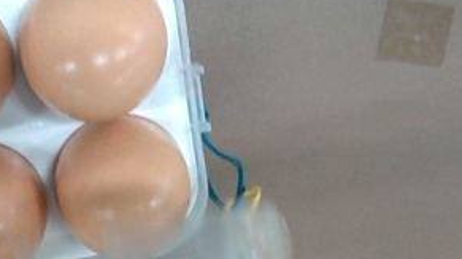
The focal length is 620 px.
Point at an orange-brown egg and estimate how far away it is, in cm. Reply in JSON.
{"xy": [121, 178], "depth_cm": 18.2}
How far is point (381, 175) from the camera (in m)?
0.26
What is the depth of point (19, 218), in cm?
17.9
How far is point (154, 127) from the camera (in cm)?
19.4
